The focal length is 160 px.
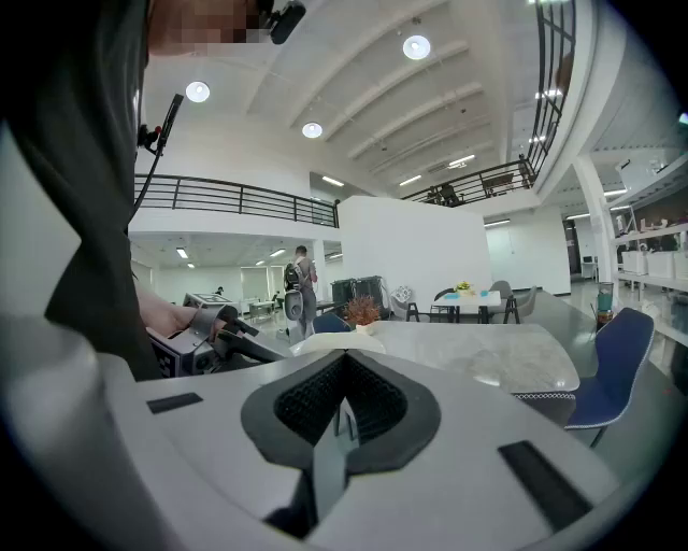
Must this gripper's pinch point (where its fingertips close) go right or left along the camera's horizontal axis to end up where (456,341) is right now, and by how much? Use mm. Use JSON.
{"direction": "right", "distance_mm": 555}

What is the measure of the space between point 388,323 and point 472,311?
2844 millimetres

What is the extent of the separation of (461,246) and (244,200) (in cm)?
489.4

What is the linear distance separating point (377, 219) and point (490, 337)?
152.95 inches

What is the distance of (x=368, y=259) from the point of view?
4.35 metres

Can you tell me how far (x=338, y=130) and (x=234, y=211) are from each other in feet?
14.37

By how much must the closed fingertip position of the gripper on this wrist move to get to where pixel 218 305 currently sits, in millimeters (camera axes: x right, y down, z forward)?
(-175, -3, 87)

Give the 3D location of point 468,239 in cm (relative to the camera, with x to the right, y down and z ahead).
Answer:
(237.4, -60.0, 271.4)

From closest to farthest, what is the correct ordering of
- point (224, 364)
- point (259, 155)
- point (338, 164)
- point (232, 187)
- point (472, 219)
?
point (224, 364), point (472, 219), point (232, 187), point (259, 155), point (338, 164)

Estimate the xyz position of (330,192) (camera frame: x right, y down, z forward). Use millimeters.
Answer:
(-632, -3057, 5975)

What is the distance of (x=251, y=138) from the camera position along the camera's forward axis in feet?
11.35

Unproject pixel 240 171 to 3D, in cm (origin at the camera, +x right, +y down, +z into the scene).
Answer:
(-269.6, -249.6, 330.4)

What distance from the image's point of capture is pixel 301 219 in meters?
4.48

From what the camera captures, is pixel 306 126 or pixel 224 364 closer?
pixel 224 364

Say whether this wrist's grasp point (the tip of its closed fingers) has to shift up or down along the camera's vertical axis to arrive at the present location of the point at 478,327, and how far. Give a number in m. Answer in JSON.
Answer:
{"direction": "down", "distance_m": 0.284}

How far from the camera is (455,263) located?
9.488 ft

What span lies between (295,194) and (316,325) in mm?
4306

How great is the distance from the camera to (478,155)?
456.3 centimetres

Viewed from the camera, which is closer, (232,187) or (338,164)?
(232,187)

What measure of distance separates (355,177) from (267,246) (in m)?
4.38

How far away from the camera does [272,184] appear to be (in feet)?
12.77

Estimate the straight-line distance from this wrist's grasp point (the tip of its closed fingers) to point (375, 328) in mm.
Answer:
1085

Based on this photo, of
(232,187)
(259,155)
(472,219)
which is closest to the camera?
(472,219)

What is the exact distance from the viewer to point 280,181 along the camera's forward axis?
404.8cm

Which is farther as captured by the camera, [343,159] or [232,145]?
[343,159]

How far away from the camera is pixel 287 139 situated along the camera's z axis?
4194 mm

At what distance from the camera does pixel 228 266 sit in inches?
242.36
